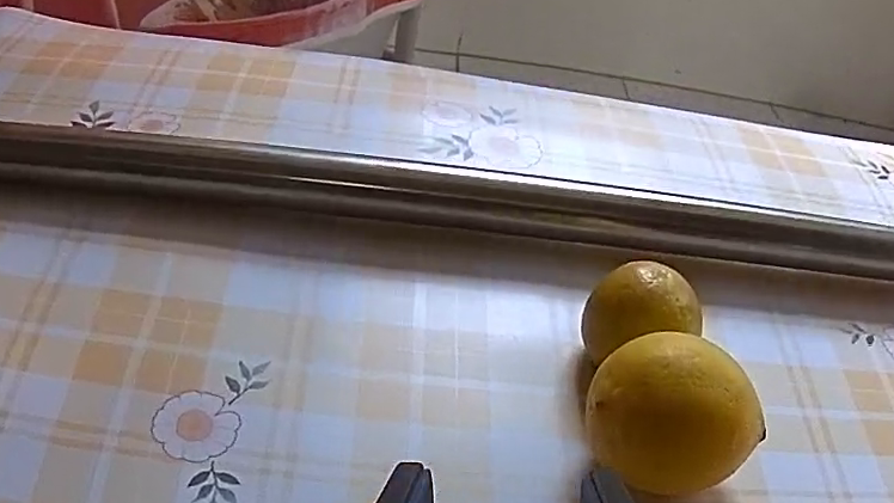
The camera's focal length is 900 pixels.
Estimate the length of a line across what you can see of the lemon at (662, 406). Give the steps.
Physical span ≈ 5.8 cm
Endpoints: (610, 354), (729, 473)
Apparent span = √((729 − 610)² + (473 − 354)²) = 168 px
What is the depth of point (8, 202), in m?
0.357
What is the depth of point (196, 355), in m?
0.320
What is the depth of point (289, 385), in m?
0.319
